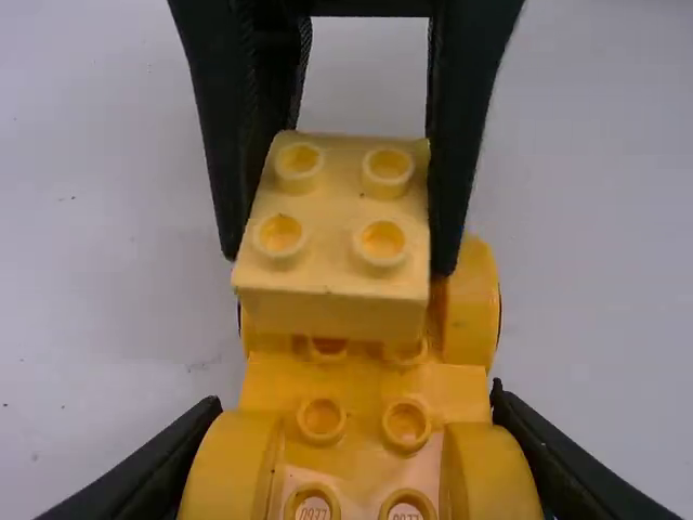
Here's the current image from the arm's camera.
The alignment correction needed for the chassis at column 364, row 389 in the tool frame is 0.1 cm right and 1.2 cm up.
